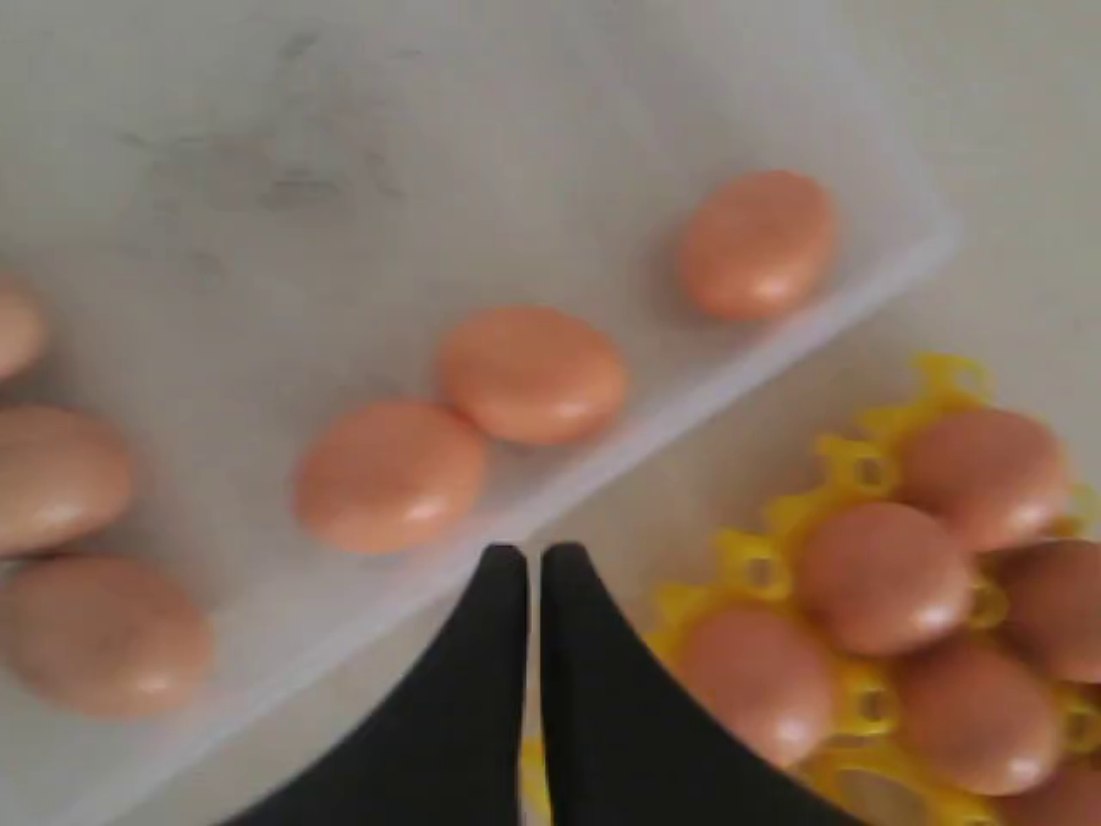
Edge to edge, the lone egg near [757, 241] spans 5.0 cm.
